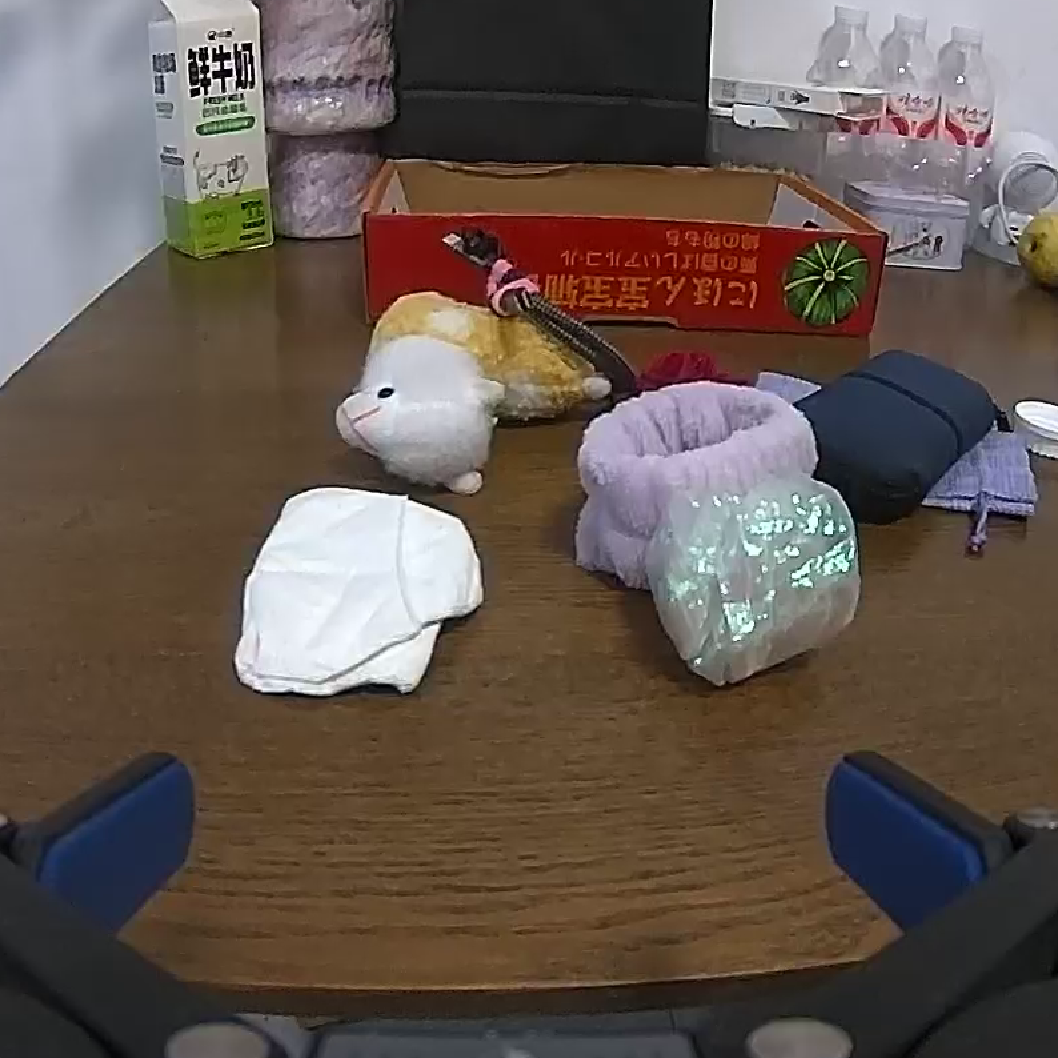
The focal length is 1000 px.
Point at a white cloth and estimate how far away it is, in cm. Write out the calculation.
Pixel: (352, 586)
Endpoints: (246, 583), (472, 610)
Size in the image = √((472 - 246)² + (610 - 583)²) = 228 px
Physical size ≈ 7.7 cm
Distance = focal length × physical size / size in the image = 1000 × 7.7 / 228 = 33.8 cm
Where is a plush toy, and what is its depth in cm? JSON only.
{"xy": [448, 364], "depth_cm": 40.9}
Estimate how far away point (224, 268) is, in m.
0.735
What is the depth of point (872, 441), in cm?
39.2
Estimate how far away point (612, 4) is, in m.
0.724
